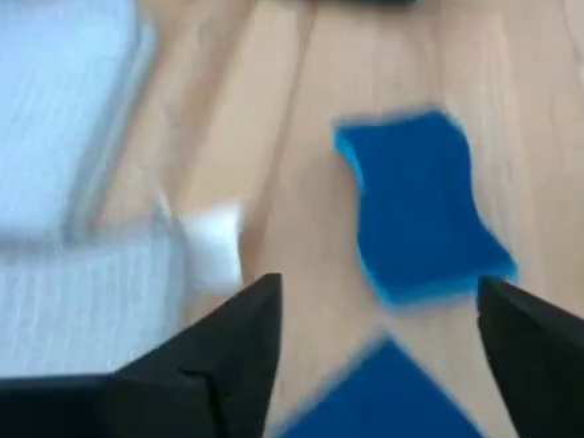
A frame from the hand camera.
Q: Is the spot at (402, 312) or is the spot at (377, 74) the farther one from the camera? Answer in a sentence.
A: In terms of distance to the camera, between the spot at (402, 312) and the spot at (377, 74) the larger belongs to the spot at (377, 74).
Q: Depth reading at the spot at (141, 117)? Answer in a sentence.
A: The distance between the lens and the spot at (141, 117) is 269 mm.
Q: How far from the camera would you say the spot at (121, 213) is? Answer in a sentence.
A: The spot at (121, 213) is at a depth of 231 mm.
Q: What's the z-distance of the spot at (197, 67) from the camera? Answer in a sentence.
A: By my estimate, the spot at (197, 67) is 292 mm from the camera.
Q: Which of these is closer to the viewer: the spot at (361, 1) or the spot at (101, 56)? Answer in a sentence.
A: Between the spot at (361, 1) and the spot at (101, 56), the one closer to the camera is the spot at (101, 56).
